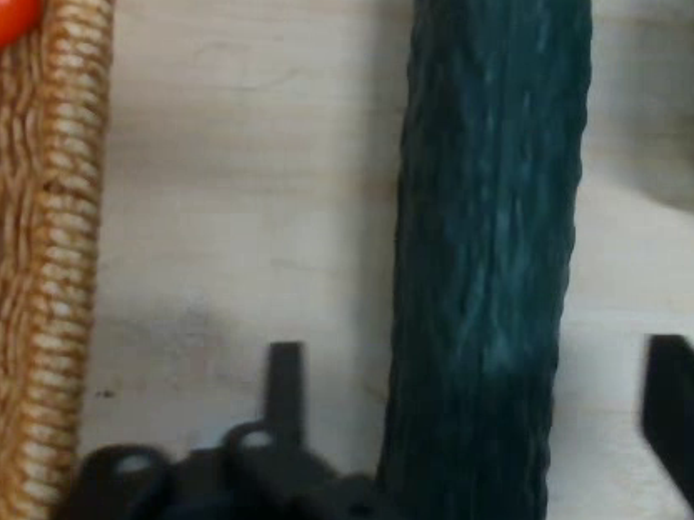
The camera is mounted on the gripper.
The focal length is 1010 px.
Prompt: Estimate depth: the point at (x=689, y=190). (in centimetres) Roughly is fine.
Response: 25 centimetres.

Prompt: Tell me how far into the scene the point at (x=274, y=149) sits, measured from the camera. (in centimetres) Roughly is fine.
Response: 24 centimetres.

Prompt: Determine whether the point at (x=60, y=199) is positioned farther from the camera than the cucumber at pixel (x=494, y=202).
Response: Nope.

